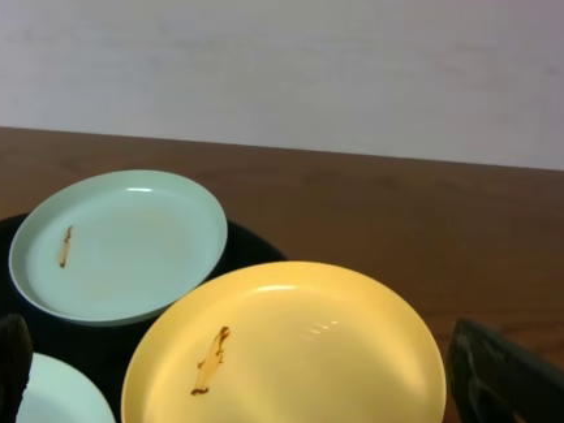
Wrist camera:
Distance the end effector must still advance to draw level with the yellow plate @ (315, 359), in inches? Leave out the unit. 5.4
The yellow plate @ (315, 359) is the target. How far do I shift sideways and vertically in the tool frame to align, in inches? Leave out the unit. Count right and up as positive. (2.1, -5.5)
